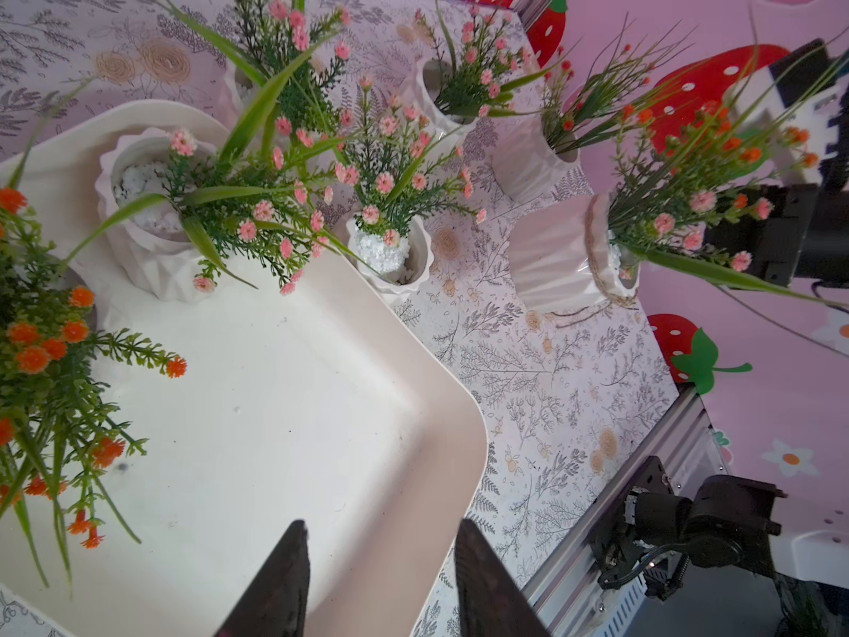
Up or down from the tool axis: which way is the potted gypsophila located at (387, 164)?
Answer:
Up.
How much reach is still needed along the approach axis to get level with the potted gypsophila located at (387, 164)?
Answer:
201 millimeters.
